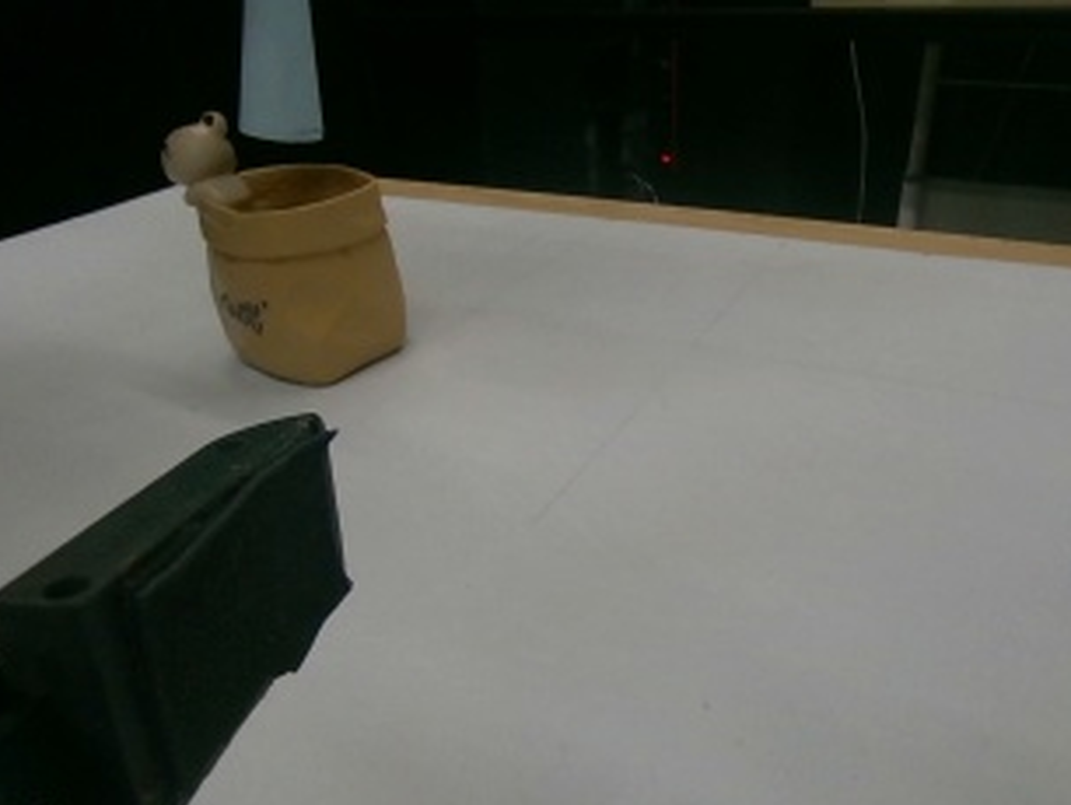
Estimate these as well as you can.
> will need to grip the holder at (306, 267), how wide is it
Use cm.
7.5 cm
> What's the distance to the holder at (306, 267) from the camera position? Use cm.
30.2 cm
